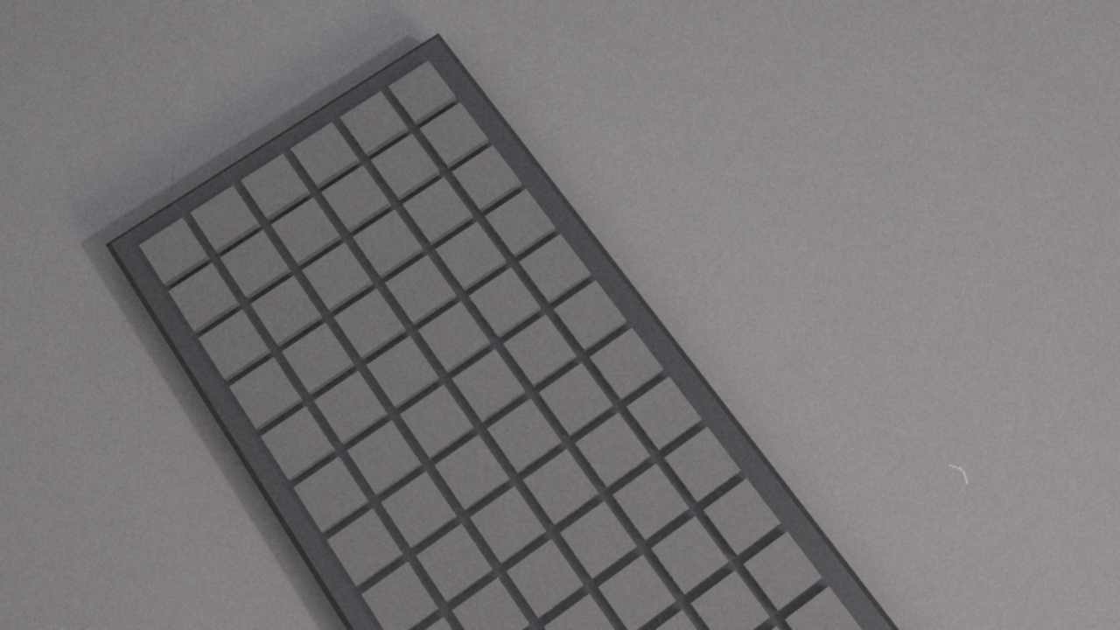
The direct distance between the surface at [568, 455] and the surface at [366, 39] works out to 16.8 cm.
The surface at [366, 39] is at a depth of 40.7 cm.
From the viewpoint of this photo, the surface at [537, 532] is 33.8 cm away.
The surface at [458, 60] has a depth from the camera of 38.9 cm.
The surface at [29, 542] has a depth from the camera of 35.9 cm.
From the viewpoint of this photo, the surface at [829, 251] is 37.8 cm away.
